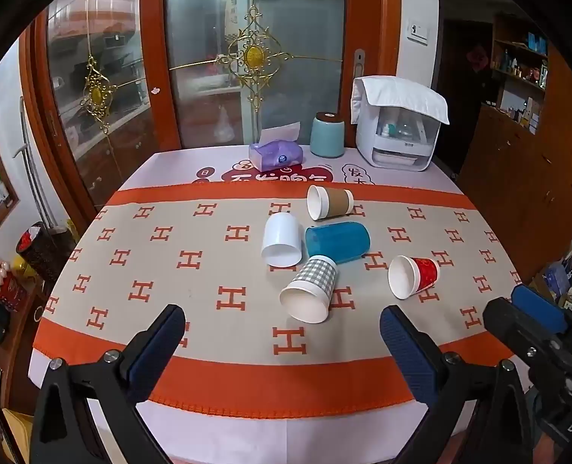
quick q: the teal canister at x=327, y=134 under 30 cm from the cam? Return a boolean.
false

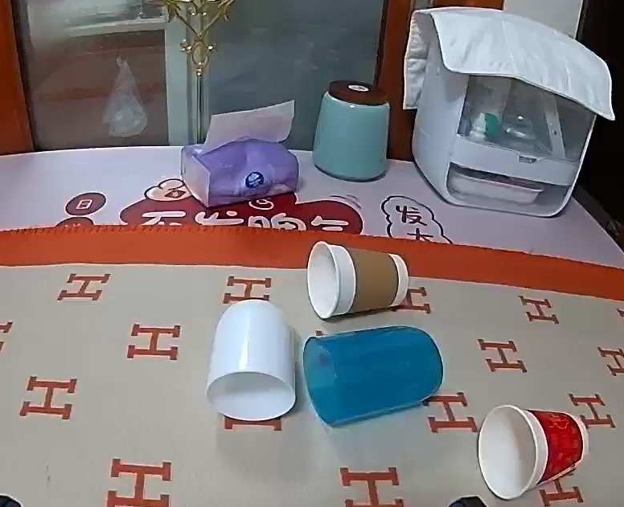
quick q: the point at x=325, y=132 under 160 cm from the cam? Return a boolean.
true

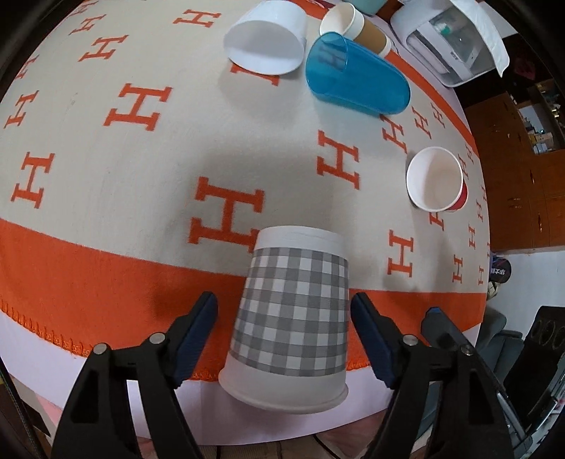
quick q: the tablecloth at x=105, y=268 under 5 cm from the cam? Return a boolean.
false

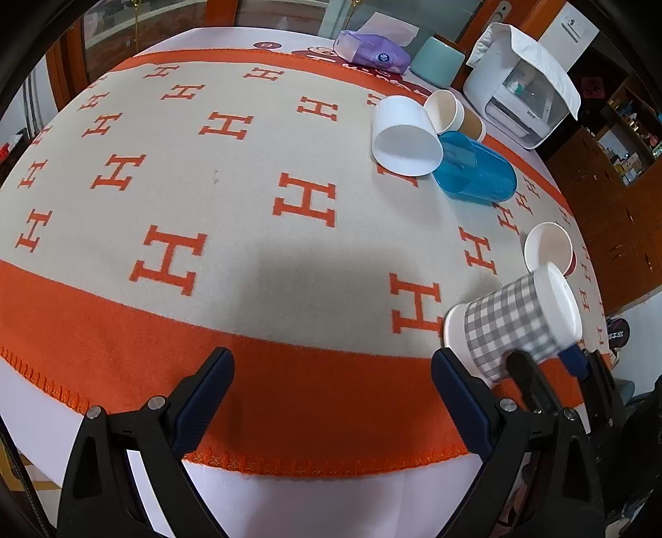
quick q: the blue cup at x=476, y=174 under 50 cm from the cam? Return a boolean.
true

